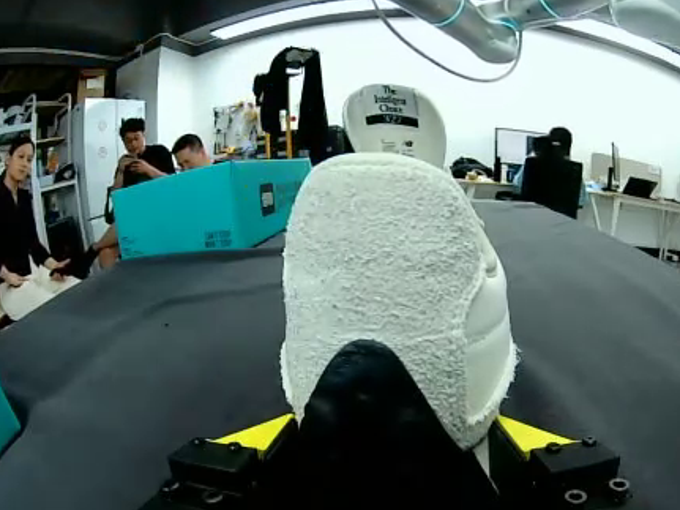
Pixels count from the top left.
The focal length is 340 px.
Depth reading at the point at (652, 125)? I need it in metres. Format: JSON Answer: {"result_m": 2.3}
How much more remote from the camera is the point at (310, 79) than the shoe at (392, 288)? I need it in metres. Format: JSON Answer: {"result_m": 2.2}
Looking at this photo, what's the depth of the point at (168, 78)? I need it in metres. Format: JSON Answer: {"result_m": 3.0}
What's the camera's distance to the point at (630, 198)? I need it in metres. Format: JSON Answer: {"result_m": 2.2}
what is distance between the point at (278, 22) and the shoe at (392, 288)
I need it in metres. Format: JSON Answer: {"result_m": 3.7}
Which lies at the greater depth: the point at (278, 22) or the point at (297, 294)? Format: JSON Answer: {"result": "point at (278, 22)"}
